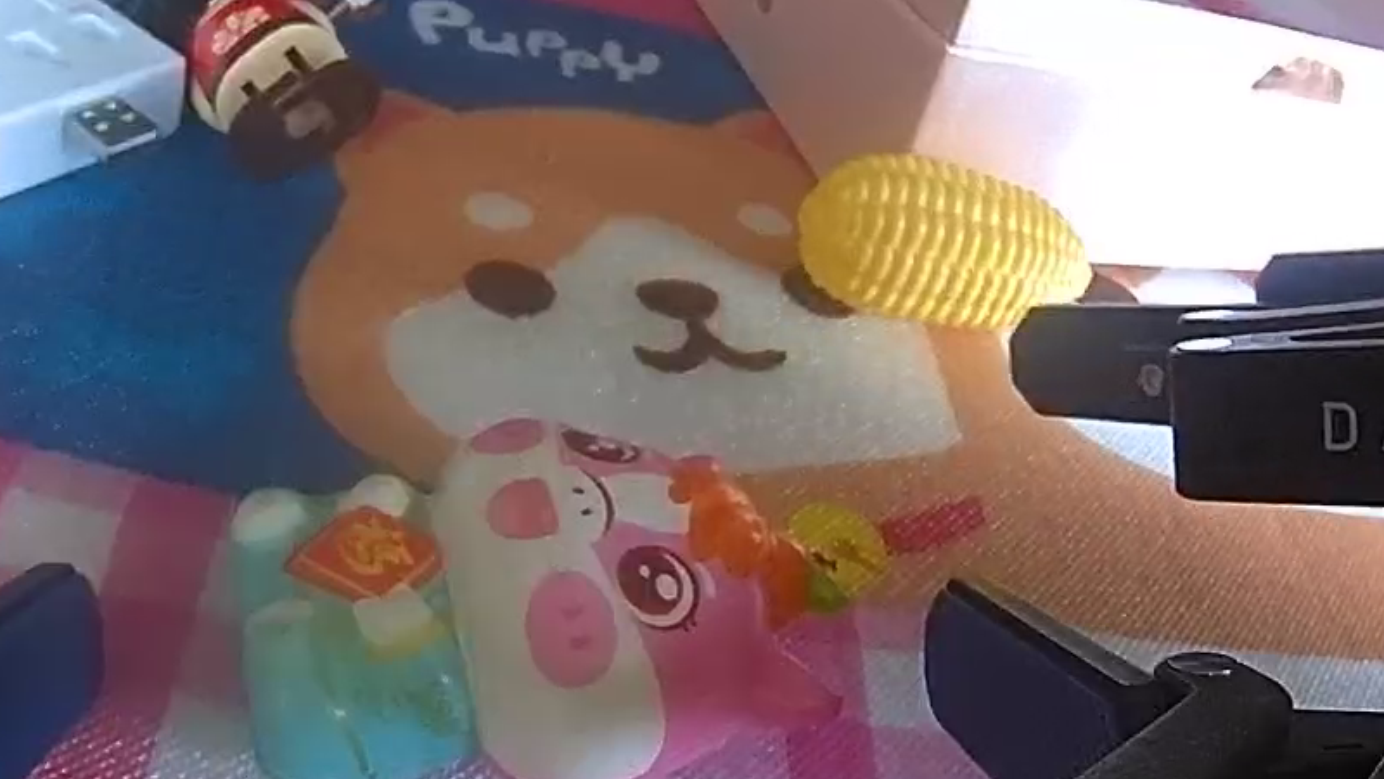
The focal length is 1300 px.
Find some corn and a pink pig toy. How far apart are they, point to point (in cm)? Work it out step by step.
Corn: pixel (921, 241), depth ≈ 24.3 cm
Pink pig toy: pixel (623, 592), depth ≈ 13.5 cm
Difference in the image plane ≈ 7.9 cm
Depth difference = 24.3 - 13.5 = 10.8 cm
Straight-line distance = √(difference in the image plane² + depth difference²) = √(7.9² + 10.8²) = 13.4 cm
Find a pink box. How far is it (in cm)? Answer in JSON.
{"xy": [1132, 108], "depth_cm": 26.4}
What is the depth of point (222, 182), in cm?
24.6
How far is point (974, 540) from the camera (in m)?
0.205
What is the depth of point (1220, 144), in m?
0.277
